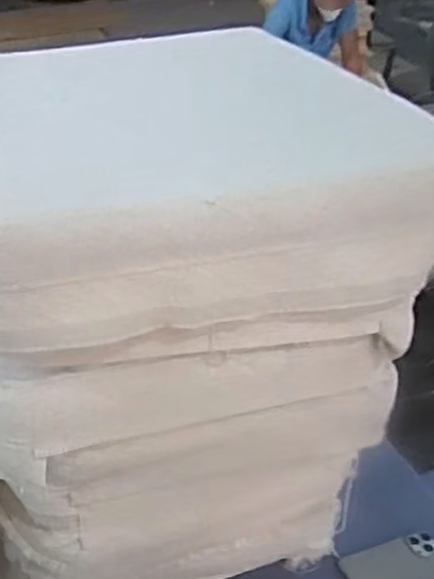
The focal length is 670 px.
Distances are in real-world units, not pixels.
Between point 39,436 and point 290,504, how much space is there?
38.9cm

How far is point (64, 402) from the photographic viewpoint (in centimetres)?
58.9

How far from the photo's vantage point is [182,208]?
1.811 feet

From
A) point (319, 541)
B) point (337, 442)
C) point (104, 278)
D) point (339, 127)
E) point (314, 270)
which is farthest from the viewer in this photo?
point (319, 541)

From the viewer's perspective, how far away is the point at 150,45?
3.049 feet

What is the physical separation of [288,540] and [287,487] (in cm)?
13.1

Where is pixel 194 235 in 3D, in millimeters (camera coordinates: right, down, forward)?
(-20, -40, 563)

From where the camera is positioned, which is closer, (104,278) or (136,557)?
(104,278)

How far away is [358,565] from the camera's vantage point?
991 millimetres

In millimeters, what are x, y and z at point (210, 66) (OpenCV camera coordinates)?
(-16, -245, 863)

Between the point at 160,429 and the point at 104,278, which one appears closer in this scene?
the point at 104,278

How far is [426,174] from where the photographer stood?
0.631 metres

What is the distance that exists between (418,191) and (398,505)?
26.45 inches

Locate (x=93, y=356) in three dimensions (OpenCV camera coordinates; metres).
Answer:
(-0.108, 0.058, 0.587)

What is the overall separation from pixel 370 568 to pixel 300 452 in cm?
32.7

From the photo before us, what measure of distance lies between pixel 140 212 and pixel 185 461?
0.295m

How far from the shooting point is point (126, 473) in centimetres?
67.9

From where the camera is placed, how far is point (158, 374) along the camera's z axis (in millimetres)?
633

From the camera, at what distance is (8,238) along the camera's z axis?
505mm

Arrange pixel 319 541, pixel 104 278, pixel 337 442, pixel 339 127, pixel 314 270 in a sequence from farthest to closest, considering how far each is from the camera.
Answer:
pixel 319 541, pixel 337 442, pixel 339 127, pixel 314 270, pixel 104 278

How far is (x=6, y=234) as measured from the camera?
503 millimetres

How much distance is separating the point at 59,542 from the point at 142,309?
315 millimetres

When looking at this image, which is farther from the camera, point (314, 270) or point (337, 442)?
point (337, 442)
